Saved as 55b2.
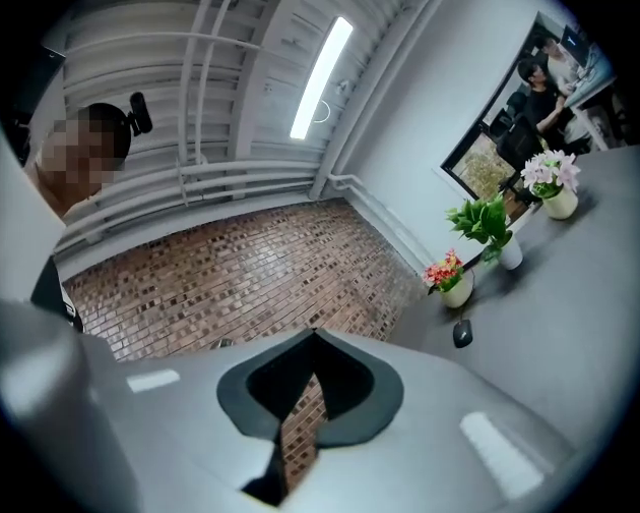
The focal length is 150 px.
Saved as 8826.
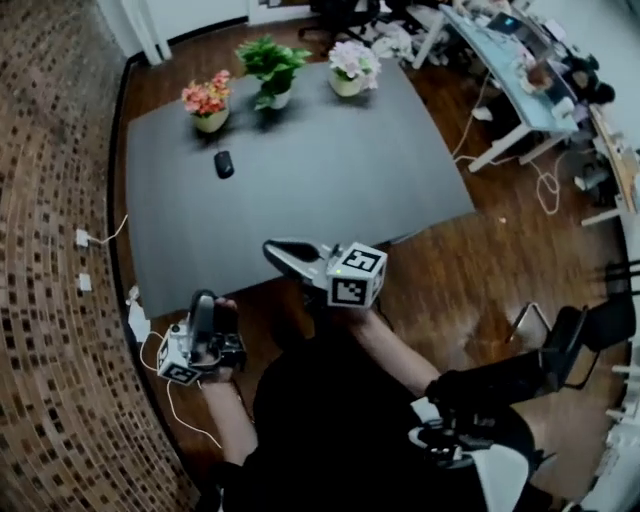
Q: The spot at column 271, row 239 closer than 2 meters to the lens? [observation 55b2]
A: yep
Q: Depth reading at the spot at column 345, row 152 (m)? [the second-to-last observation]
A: 1.92 meters
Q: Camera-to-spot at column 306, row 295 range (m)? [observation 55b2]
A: 1.36 meters
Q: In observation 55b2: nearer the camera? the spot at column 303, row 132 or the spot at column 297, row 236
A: the spot at column 303, row 132
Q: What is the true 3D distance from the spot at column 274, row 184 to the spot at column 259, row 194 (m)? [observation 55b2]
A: 0.26 meters
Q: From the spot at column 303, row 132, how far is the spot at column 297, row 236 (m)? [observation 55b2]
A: 1.09 meters
